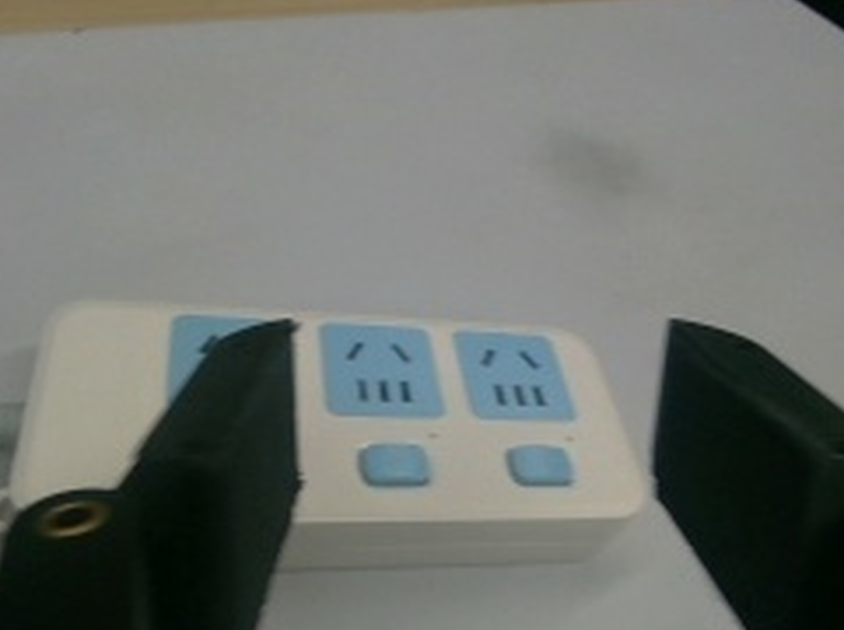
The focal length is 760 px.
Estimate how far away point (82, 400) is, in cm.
19.4
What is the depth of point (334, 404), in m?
0.212
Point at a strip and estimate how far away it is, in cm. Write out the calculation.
Position in the image: (436, 432)
Opposite edges: (321, 563), (335, 312)
Size in the image = √((335 − 321)² + (563 − 312)²) = 251 px
Real size ≈ 7.4 cm
Depth = focal length × real size ÷ size in the image = 760 × 7.4 ÷ 251 = 22.4 cm
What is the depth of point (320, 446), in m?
0.202
